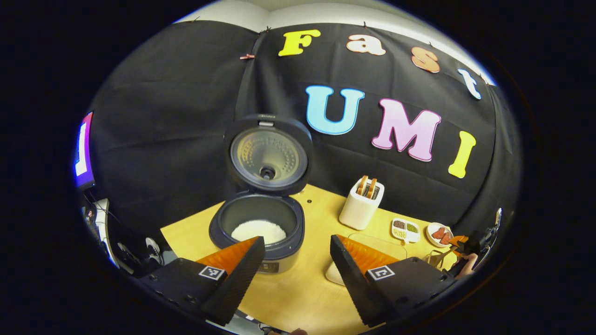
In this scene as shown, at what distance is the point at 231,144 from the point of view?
0.341 metres

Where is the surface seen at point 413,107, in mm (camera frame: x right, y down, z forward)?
(597, -367, 519)

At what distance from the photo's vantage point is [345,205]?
1.772 feet

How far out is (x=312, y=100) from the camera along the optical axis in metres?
0.752

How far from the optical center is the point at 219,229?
0.917ft

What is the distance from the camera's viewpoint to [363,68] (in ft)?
1.840

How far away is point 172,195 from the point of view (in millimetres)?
663

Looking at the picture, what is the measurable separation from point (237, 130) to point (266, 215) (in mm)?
300

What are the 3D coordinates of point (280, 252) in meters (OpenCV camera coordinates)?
(-0.034, 0.188, 0.258)

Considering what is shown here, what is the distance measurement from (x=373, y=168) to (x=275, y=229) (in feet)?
1.960

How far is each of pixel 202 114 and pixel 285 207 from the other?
0.786 meters

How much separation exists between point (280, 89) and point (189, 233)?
3.188 feet

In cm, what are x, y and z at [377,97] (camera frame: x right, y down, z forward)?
(41.9, -43.1, 59.9)

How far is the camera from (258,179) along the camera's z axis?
422mm

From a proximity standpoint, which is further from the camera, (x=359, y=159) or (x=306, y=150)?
(x=359, y=159)

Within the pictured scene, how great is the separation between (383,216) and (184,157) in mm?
1149

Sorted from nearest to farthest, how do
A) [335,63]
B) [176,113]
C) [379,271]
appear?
1. [379,271]
2. [176,113]
3. [335,63]

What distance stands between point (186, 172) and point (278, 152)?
73.0 cm

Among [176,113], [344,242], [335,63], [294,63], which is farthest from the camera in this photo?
[294,63]

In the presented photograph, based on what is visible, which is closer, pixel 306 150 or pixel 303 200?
pixel 306 150

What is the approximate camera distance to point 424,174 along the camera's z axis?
0.587 meters

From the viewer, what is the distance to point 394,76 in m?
0.500

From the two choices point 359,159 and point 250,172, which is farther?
point 359,159
